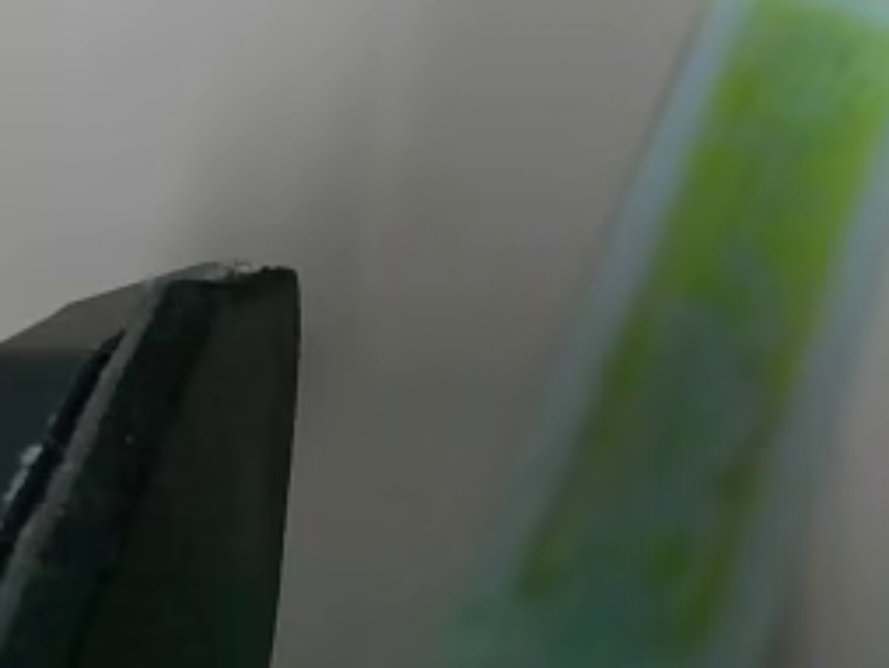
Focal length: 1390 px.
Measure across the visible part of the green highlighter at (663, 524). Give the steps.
True size ≈ 2.3 cm
Opposite edges: (522, 471), (790, 573)
Size in the image = √((790 - 522)² + (573 - 471)²) = 287 px
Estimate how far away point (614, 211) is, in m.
0.127
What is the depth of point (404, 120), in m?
0.134
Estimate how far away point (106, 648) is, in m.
0.062
